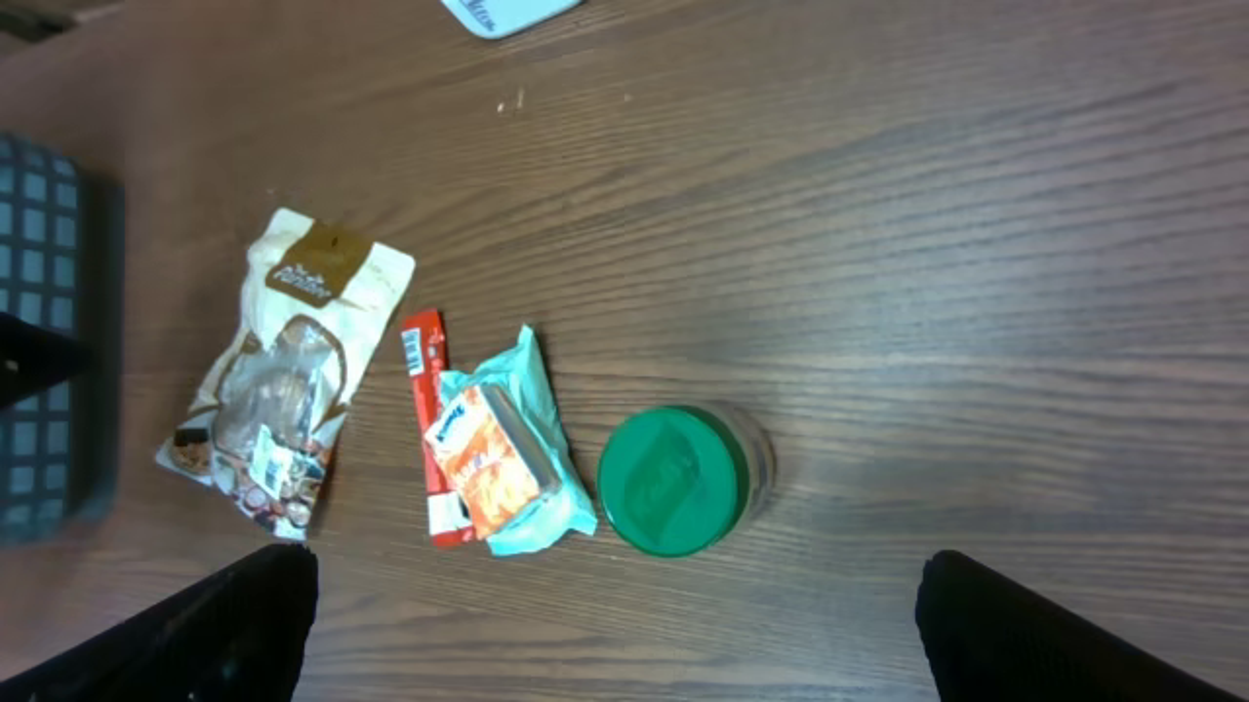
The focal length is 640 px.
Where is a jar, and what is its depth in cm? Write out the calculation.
Pixel: (687, 465)
Opposite edges: (663, 405), (709, 544)
Size in pixels = sqrt((709 - 663)^2 + (544 - 405)^2) = 146 px
Actual size ≈ 6.2 cm
Distance from the camera = focal length * actual size / size in pixels = 640 * 6.2 / 146 = 27.2 cm
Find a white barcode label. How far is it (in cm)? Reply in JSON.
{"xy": [414, 351], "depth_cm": 43.5}
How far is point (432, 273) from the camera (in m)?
0.446
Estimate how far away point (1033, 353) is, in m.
0.291
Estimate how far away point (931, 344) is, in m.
0.309
